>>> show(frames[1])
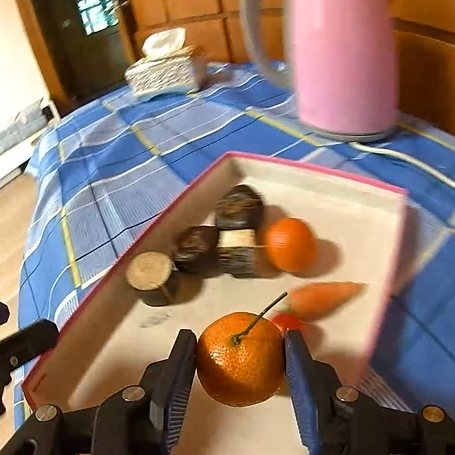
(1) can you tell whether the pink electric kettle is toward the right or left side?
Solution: Right.
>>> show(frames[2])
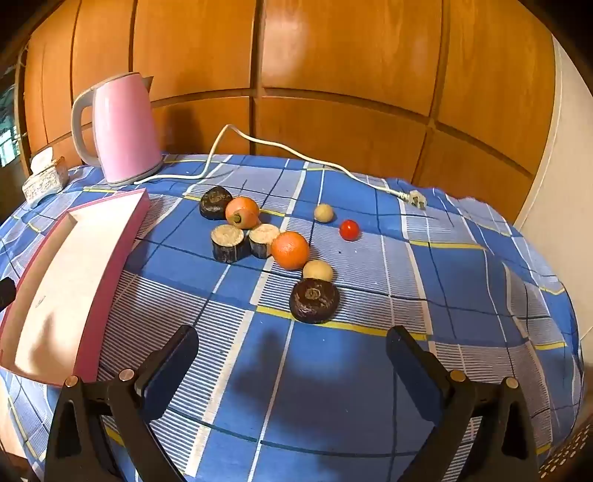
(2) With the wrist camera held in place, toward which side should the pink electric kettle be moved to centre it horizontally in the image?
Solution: Right.
